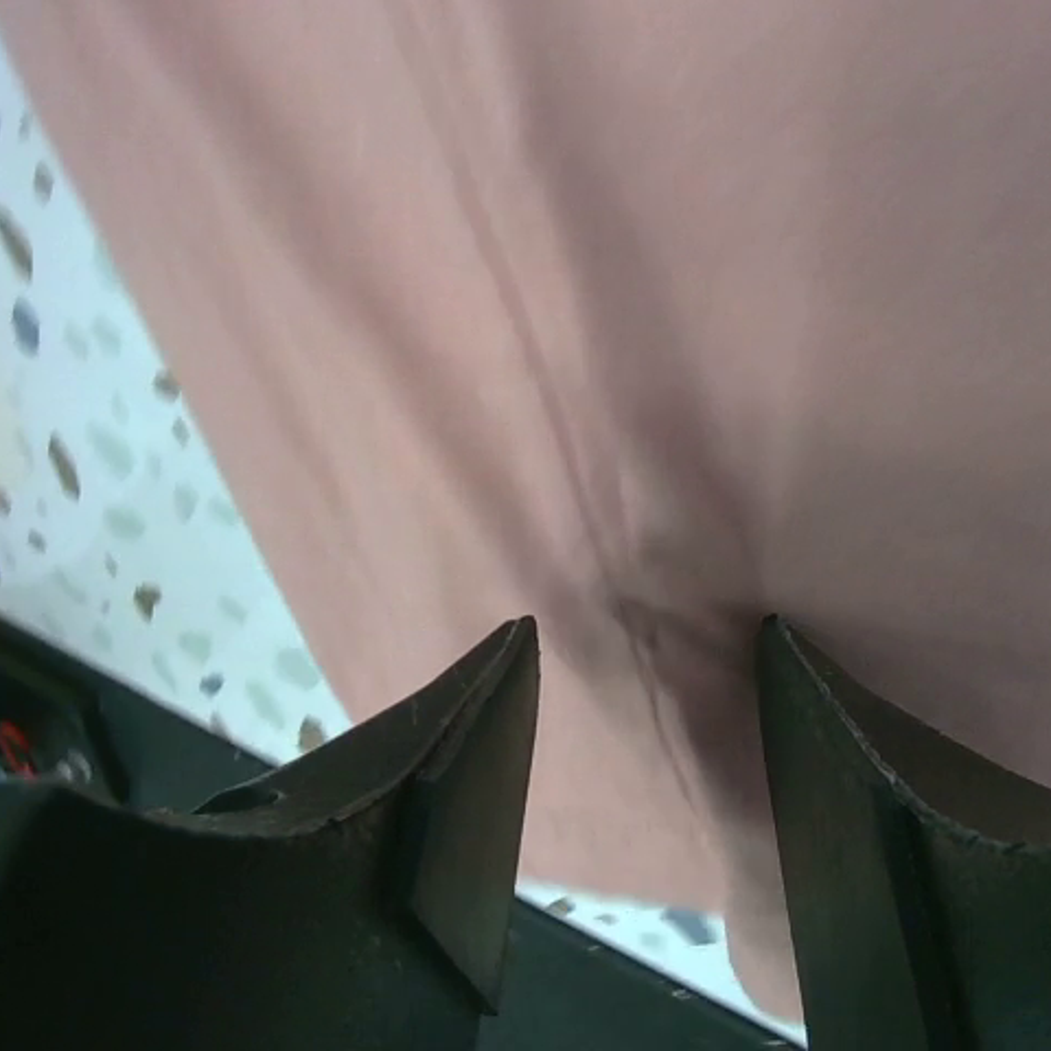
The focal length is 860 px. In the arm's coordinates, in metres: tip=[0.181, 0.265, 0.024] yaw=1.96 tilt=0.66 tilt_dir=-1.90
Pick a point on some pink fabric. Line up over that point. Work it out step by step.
Pink fabric: at (892, 322)
Spot straight below the gripper: (692, 600)
Offset right in the image: about 0.032 m
Offset up in the image: about 0.056 m
Image right, in the arm's axes = (cos(yaw), sin(yaw)) = (cos(1.96), sin(1.96)) = (-0.379, 0.925)
Image up, in the arm's axes = (-sin(yaw), cos(yaw)) = (-0.925, -0.379)
Move = offset right * image right + offset up * image up = 0.032 * (-0.379, 0.925) + 0.056 * (-0.925, -0.379) = (-0.064, 0.008) m
Target = tip + move = (0.181, 0.265) + (-0.064, 0.008) = (0.117, 0.273) m
Length of the move = sqrt((-0.064)^2 + 0.008^2) = 0.064 m
Lined up already (within 0.02 m)? 0.064 >= 0.02, so no
